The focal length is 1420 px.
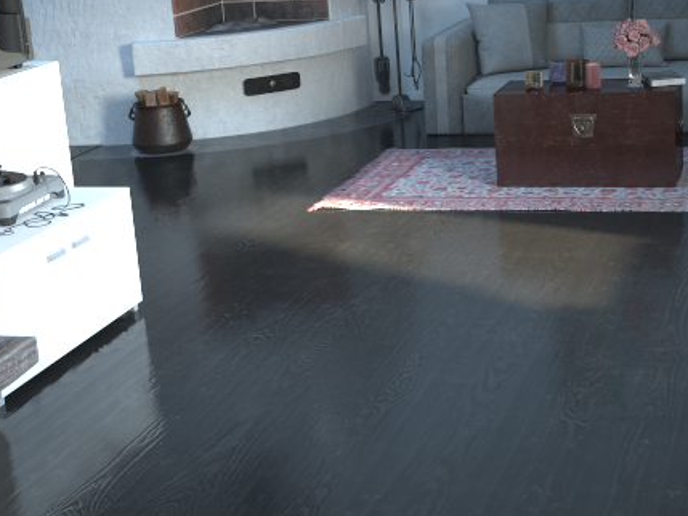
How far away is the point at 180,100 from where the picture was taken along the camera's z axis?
9042 millimetres

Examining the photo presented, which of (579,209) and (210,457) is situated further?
(579,209)

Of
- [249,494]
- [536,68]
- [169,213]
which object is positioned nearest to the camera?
[249,494]

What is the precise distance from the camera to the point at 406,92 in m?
10.2

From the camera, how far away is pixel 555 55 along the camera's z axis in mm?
9057

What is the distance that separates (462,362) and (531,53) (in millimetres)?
4343

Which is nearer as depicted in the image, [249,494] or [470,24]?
[249,494]

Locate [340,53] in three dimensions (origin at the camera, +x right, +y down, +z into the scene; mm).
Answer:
(-20, -1401, 9744)

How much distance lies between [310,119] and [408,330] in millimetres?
4548

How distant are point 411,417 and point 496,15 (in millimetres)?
4940

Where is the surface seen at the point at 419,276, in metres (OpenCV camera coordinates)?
(0.32, 0.08, 5.94)

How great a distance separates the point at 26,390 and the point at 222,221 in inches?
89.8

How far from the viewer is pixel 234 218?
714cm

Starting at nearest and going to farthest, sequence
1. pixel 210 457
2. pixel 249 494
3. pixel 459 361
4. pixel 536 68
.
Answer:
pixel 249 494, pixel 210 457, pixel 459 361, pixel 536 68

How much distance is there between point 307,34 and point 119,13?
121cm

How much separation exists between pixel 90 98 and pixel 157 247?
2.89 m

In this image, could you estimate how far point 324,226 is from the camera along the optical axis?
22.5 ft

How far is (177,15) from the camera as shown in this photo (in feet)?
30.0

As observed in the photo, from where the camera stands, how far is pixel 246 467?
4.19m

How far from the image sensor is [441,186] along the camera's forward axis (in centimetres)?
748

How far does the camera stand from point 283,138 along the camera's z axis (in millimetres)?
9155

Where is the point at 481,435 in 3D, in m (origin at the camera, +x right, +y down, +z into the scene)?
(0.42, 0.53, 4.28)
